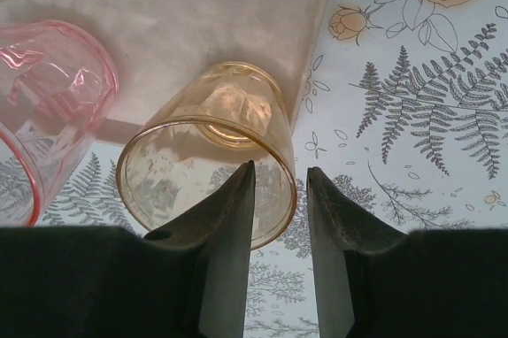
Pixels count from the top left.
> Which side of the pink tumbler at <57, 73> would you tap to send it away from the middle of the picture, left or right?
right
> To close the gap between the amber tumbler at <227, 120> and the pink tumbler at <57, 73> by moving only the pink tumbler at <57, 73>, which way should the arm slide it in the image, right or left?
right
